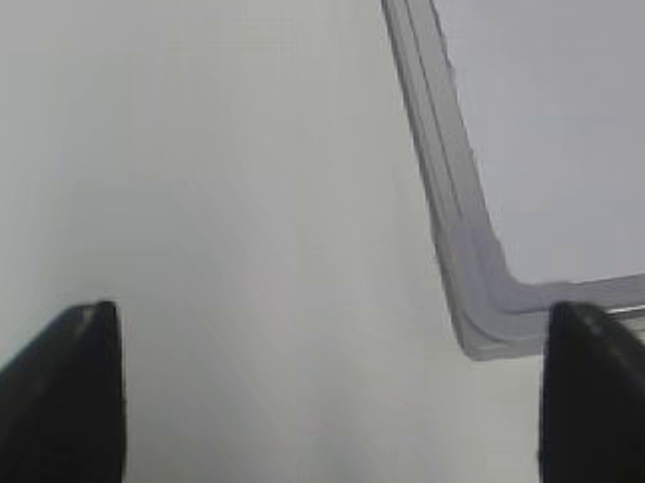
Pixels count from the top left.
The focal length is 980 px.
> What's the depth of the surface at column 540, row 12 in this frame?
Roughly 41 centimetres
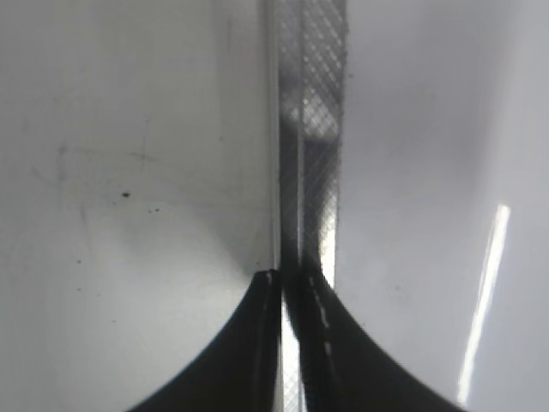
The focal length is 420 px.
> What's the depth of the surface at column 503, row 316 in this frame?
Roughly 14 centimetres
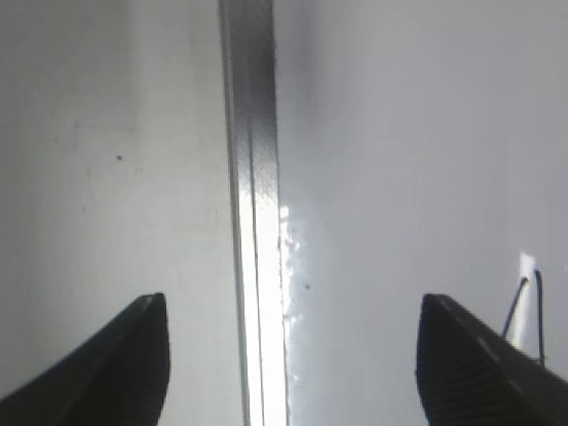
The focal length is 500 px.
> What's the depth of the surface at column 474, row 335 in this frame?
Roughly 10 centimetres
